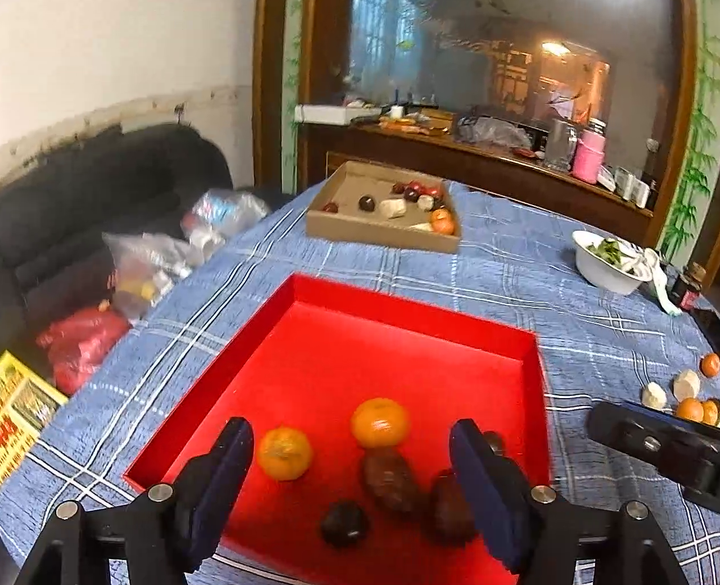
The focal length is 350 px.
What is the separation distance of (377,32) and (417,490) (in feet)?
4.71

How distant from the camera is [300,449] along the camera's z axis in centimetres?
18.2

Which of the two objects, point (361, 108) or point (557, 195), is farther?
point (361, 108)

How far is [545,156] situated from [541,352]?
2.702ft

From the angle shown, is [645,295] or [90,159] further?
[90,159]

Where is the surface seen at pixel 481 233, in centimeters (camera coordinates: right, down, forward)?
(20.3, -10.2, 55.7)

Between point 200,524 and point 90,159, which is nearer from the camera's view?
point 200,524

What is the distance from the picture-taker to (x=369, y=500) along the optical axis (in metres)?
0.18

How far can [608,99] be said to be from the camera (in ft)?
2.49

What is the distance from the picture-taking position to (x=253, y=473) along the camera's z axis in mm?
188

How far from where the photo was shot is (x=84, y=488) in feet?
0.46

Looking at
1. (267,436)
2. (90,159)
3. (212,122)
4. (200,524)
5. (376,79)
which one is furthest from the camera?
(212,122)

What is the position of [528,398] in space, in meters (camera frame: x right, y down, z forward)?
(0.137, 0.082, 0.249)

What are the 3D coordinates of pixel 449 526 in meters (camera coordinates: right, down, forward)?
(0.048, 0.119, 0.147)

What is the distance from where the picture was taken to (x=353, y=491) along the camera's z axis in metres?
0.18

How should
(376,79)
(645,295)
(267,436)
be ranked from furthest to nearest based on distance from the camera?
(376,79)
(645,295)
(267,436)

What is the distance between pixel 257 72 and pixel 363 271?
48.94 inches

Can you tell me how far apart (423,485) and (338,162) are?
1.15 metres

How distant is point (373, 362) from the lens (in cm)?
28.3

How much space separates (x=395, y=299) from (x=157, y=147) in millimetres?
1105

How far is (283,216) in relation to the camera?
49.8cm

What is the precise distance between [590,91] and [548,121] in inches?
7.68

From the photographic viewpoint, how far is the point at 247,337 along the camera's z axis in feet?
0.86
